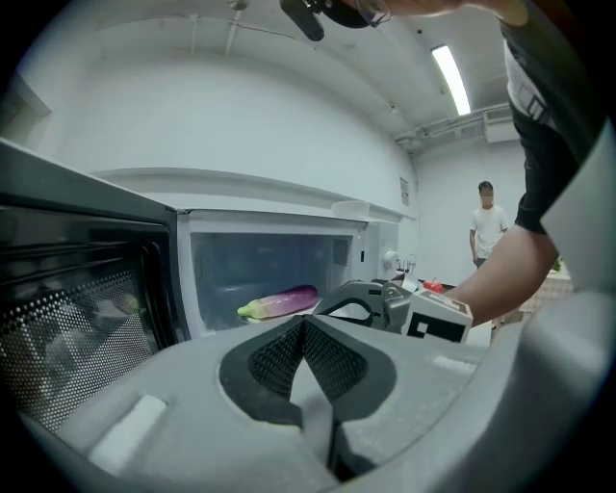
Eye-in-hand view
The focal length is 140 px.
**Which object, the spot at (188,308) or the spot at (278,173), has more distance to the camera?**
the spot at (278,173)

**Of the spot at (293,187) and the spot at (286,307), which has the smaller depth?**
the spot at (286,307)

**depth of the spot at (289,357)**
about 7.9cm

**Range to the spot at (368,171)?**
about 183.9cm

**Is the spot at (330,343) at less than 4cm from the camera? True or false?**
false

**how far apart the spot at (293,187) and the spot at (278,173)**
about 21.6cm

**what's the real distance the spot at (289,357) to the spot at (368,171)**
about 226.3cm

